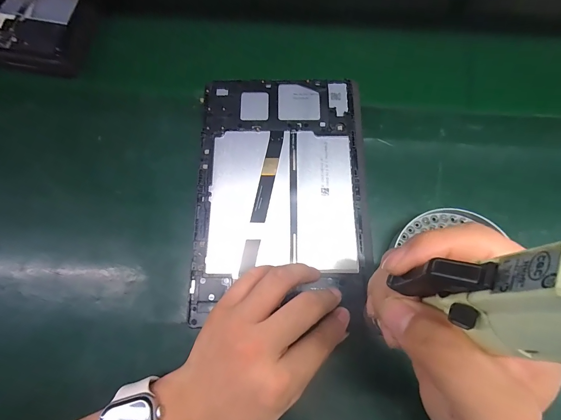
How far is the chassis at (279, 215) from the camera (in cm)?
28.2
